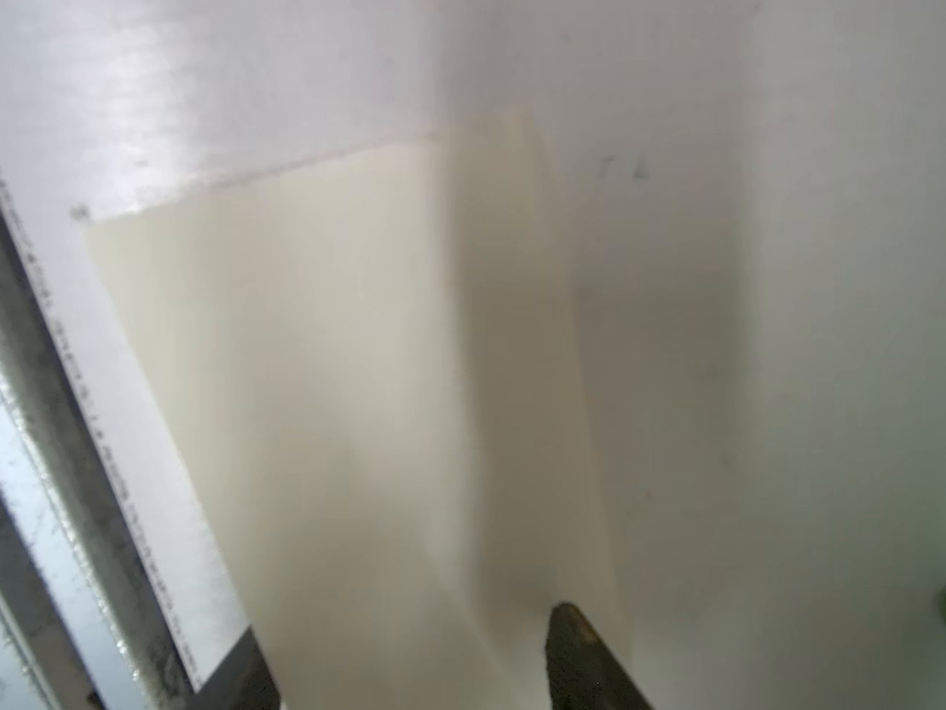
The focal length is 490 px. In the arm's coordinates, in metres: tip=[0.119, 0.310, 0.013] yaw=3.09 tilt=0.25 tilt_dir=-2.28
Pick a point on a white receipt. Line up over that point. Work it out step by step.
White receipt: pixel (440, 496)
Where the gripper would land: (409, 642)
Gap right in the picture: about 0.005 m
Gap up in the picture: about 0.030 m
Picture right, in the arm's axes = (cos(yaw), sin(yaw)) = (cos(3.09), sin(3.09)) = (-0.999, 0.052)
Picture up, in the arm's axes = (-sin(yaw), cos(yaw)) = (-0.052, -0.999)
Move = gap right * picture right + gap up * picture up = 0.005 * (-0.999, 0.052) + 0.030 * (-0.052, -0.999) = (-0.007, -0.030) m
Goal = tip + move = (0.119, 0.310) + (-0.007, -0.030) = (0.112, 0.280) m
Length of the move = sqrt((-0.007)^2 + (-0.030)^2) = 0.031 m
Lined up already (within 0.02 m)? 0.031 >= 0.02, so no
